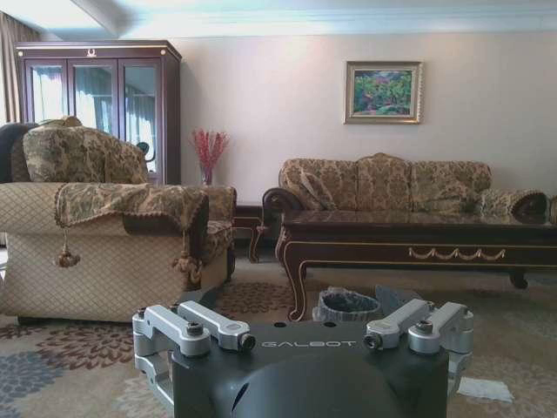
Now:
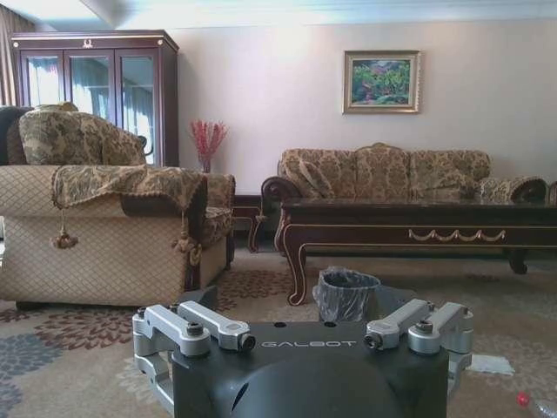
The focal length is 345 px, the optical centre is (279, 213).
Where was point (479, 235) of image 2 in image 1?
[479, 254]
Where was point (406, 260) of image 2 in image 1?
[407, 273]
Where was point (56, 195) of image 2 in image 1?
[58, 214]
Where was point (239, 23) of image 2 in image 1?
[242, 33]
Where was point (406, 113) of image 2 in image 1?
[408, 123]
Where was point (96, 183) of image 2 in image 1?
[98, 202]
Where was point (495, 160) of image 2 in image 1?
[496, 171]
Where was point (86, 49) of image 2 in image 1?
[90, 58]
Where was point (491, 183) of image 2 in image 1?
[492, 195]
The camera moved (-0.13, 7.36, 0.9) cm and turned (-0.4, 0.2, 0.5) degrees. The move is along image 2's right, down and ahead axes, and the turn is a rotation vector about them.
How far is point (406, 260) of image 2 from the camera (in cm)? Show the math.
Same point in image 1: (407, 273)
Lens distortion: small
With the camera's turn undone = (407, 273) rotated by (0.4, -0.2, -0.5) degrees = (406, 269)
Shift in y = 269 − 260 = 9 px, too small to triangulate
Estimated depth ≈ 274.3 cm
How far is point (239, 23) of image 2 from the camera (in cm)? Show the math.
Same point in image 1: (242, 33)
Lens distortion: small
With the camera's turn undone = (242, 33) rotated by (0.4, -0.2, -0.5) degrees = (239, 30)
Shift in y = 30 − 23 = 7 px, too small to triangulate
Estimated depth ≈ 365.6 cm
